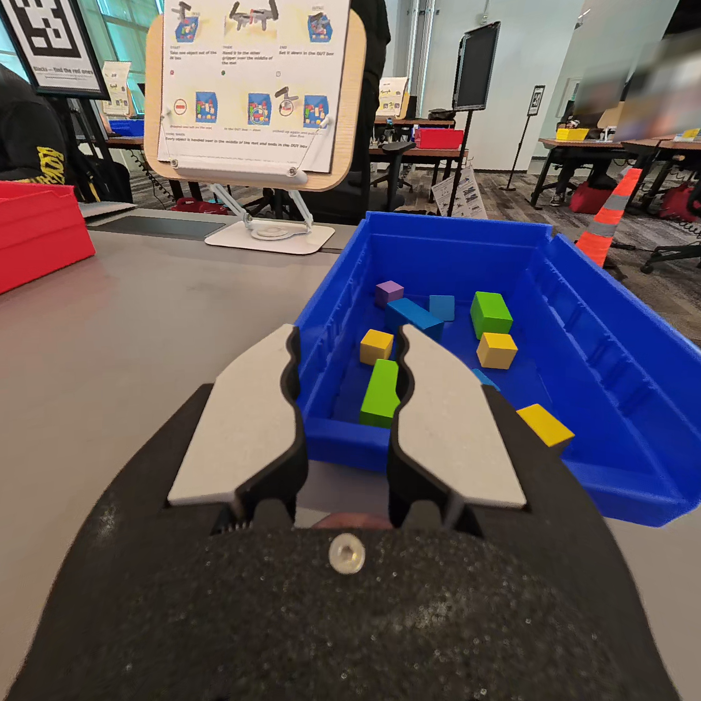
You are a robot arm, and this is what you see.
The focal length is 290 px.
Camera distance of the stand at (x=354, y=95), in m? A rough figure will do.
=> 0.41 metres
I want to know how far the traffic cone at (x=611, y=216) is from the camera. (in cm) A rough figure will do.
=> 142 centimetres
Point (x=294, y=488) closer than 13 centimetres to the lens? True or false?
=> true
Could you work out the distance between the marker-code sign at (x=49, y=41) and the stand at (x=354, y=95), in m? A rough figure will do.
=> 1.07 metres
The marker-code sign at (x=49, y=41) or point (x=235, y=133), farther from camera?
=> the marker-code sign at (x=49, y=41)
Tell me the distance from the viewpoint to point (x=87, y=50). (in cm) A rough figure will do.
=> 83 centimetres
